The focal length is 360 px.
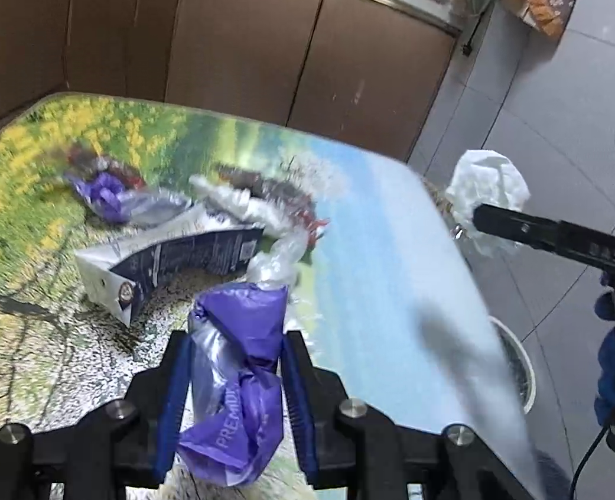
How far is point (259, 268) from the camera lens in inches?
9.70

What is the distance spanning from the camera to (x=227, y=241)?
24.9 centimetres

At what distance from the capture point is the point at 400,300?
317 millimetres

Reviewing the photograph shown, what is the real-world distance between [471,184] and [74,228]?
306 mm

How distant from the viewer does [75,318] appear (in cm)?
19.6

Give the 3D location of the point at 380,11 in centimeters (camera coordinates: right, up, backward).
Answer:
(26.7, 73.8, -95.2)

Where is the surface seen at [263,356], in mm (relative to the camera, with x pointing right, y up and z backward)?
(-13, -32, -107)

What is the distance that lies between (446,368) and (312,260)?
0.15 m

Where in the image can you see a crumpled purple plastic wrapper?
[243, 414]

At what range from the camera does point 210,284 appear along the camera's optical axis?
25.9cm

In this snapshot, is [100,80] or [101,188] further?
[100,80]

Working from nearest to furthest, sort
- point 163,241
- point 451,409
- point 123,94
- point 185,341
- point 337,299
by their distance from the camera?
point 185,341 < point 163,241 < point 451,409 < point 337,299 < point 123,94

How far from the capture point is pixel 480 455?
59 mm

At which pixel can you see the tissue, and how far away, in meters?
(487, 179), 0.225 meters

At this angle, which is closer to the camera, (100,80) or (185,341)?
(185,341)

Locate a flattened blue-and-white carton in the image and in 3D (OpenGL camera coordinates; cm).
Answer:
(177,260), at (-8.3, -0.7, -22.4)

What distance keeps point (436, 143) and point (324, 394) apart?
3.753ft

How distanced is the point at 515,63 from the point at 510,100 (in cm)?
11.8

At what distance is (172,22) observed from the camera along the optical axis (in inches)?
37.59

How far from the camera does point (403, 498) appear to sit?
0.05 metres
